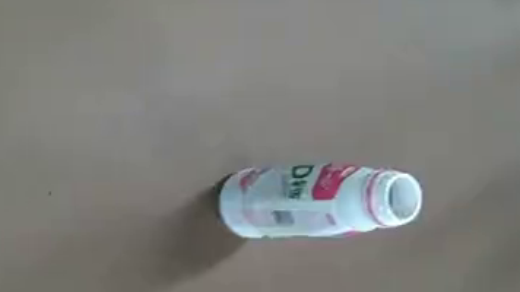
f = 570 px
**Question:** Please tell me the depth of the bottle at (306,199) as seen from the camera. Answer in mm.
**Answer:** 434 mm

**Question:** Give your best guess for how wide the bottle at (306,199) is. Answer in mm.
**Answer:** 55 mm

